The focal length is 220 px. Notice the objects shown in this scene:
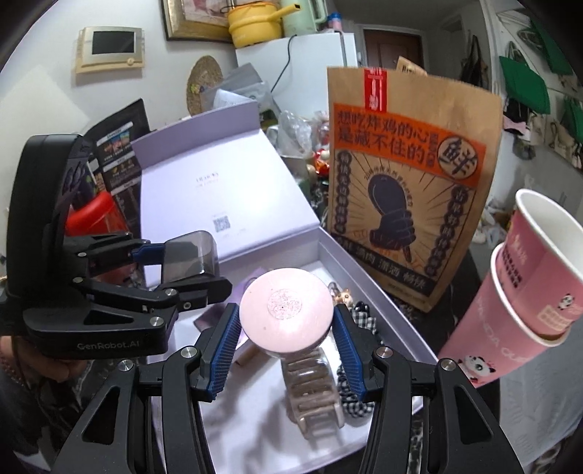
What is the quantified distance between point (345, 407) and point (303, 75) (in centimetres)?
99.5

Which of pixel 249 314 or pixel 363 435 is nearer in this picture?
pixel 249 314

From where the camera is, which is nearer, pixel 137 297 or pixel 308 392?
pixel 137 297

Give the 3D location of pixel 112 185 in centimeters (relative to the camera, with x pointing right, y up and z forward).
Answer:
(-32.0, 11.6, 30.7)

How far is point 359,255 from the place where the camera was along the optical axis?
0.253 m

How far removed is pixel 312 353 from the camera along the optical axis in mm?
152

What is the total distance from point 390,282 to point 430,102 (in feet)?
0.620

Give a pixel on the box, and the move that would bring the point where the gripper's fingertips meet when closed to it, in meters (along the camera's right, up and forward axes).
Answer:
[394,313], offset (0.092, -0.019, 0.044)

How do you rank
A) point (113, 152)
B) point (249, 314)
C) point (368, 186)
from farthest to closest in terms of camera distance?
1. point (113, 152)
2. point (368, 186)
3. point (249, 314)

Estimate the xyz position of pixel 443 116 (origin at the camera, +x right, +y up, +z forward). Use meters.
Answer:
(0.111, 0.094, 0.109)

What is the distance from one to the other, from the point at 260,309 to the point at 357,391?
0.064 metres

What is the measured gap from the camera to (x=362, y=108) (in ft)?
0.509

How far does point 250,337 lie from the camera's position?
0.105 m

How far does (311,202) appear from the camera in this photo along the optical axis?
40.1 cm

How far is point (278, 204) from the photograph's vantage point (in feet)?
0.912

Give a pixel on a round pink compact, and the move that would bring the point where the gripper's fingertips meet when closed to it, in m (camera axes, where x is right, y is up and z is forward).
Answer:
[286, 310], offset (-0.001, 0.005, -0.018)

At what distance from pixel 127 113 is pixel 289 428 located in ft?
1.618

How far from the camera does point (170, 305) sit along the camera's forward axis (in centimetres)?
10.9

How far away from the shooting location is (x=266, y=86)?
430 mm

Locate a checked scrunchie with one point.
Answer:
(353, 397)
